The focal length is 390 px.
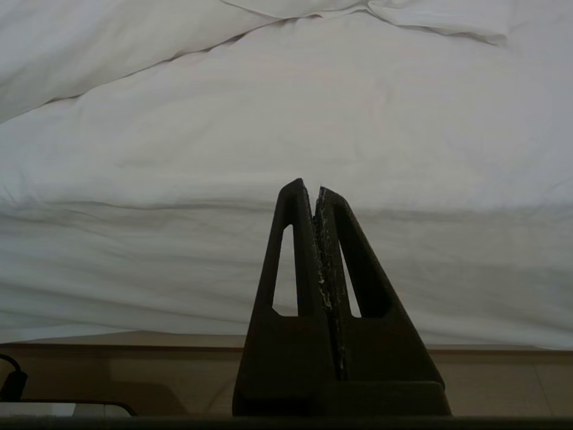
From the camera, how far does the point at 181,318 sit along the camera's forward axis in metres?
0.417

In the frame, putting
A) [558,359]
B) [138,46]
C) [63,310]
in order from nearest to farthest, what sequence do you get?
1. [138,46]
2. [63,310]
3. [558,359]

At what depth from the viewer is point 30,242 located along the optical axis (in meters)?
0.360

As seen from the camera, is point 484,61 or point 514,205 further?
point 484,61

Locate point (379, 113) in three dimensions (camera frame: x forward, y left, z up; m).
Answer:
(0.345, -0.082, 0.090)

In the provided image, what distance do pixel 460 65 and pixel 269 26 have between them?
0.205 metres

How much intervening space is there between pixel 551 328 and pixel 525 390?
0.370 m

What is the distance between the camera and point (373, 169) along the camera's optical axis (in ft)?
1.052

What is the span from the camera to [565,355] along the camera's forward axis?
732 mm

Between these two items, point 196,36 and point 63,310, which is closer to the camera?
point 196,36

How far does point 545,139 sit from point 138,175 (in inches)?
13.59

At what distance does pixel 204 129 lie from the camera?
13.02 inches

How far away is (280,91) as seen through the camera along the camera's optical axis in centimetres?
35.2

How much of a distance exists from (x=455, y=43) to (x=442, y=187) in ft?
0.641

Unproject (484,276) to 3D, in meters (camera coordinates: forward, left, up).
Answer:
(0.358, -0.183, -0.057)

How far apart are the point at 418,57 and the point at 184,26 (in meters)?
0.236

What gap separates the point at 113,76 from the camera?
1.165ft

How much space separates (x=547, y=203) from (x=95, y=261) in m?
0.399

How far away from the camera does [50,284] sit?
0.387 m

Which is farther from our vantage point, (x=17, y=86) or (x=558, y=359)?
(x=558, y=359)

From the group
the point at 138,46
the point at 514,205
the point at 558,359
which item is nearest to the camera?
the point at 514,205

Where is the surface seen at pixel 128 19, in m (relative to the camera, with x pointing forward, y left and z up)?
(0.359, 0.146, 0.181)

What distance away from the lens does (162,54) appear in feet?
1.225
